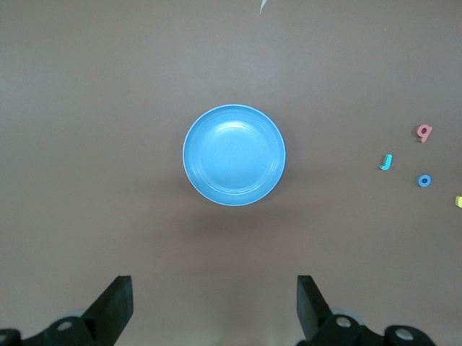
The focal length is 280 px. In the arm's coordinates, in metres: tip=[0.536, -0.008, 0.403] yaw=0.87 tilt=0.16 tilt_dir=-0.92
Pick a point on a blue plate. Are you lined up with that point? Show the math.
Blue plate: at (233, 148)
Where the gripper would land: (234, 159)
Gap right in the image ~ -0.002 m
Gap up in the image ~ 0.022 m
Image right, in the arm's axes = (cos(yaw), sin(yaw)) = (cos(0.87), sin(0.87)) = (0.645, 0.764)
Image up, in the arm's axes = (-sin(yaw), cos(yaw)) = (-0.764, 0.645)
Move = gap right * image right + gap up * image up = -0.002 * (0.645, 0.764) + 0.022 * (-0.764, 0.645) = (-0.018, 0.013) m
New position = tip + move = (0.536, -0.008) + (-0.018, 0.013) = (0.518, 0.005) m
Distance to move = sqrt((-0.018)**2 + 0.013**2) = 0.022 m
Lined up (within 0.02 m)? 0.022 >= 0.02, so no
